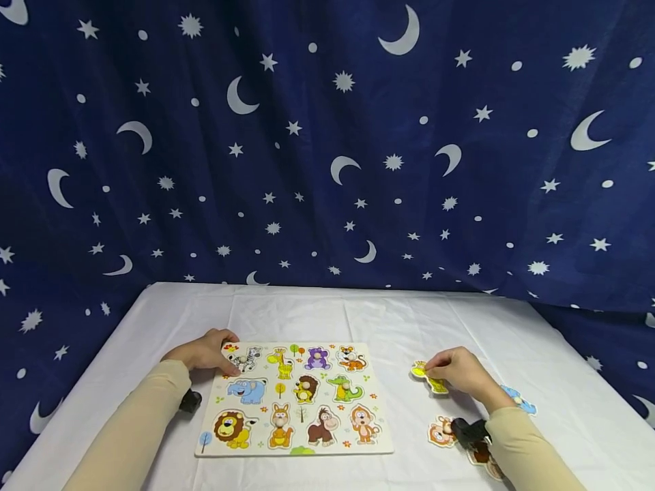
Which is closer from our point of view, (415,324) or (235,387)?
(235,387)

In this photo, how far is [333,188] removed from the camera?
0.650 metres

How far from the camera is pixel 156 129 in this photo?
0.571m

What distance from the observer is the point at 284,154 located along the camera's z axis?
0.613m

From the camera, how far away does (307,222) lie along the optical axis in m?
0.705

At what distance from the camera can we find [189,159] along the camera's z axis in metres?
0.604

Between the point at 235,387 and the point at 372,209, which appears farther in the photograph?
the point at 372,209

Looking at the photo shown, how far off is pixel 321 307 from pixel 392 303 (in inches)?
7.20

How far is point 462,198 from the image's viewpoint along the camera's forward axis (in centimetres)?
66.2

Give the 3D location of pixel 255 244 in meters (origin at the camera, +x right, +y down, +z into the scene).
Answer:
(-0.172, -0.003, 0.736)

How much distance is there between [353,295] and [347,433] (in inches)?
14.70

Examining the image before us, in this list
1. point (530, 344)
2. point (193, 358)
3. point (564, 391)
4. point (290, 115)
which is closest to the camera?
point (193, 358)

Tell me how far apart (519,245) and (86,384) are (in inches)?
34.20

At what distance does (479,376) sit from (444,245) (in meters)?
0.325

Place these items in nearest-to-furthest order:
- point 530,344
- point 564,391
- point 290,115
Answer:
point 290,115 < point 564,391 < point 530,344

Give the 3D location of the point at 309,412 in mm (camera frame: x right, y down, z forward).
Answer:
(-30, 309, 523)

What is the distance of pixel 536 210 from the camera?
0.613m

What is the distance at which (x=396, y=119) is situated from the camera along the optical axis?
0.547 metres

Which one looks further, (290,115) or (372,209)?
(372,209)

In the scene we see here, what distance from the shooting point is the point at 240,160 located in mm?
609

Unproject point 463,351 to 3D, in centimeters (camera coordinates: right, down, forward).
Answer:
(23.3, 20.4, 55.3)

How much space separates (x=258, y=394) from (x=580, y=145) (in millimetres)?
708

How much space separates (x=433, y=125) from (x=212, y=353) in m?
0.587
